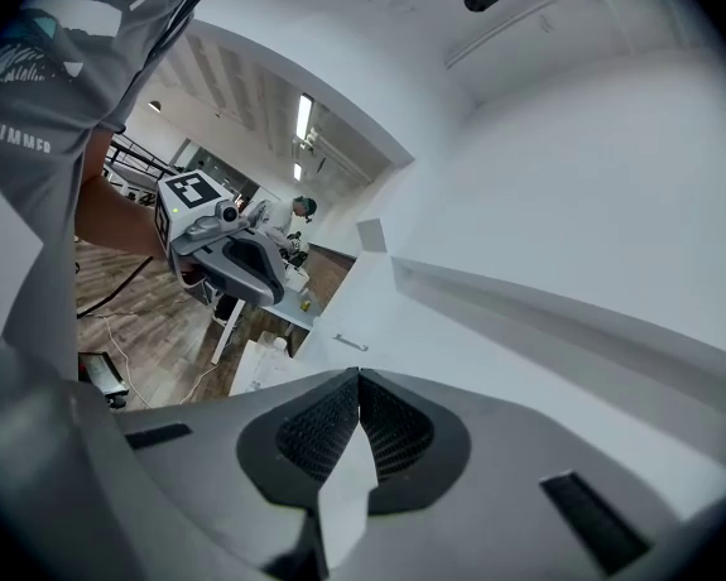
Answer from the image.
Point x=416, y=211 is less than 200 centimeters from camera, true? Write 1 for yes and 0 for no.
1
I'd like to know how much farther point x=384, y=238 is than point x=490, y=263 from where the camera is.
47.6 centimeters
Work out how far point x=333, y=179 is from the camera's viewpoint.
374.4 centimeters
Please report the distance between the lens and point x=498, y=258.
51.0 centimeters
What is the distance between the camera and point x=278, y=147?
403.1 centimeters
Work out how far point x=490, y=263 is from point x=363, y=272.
74.4 centimeters
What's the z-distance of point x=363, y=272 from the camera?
115.8 centimeters
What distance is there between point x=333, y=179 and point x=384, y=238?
353.2 centimeters
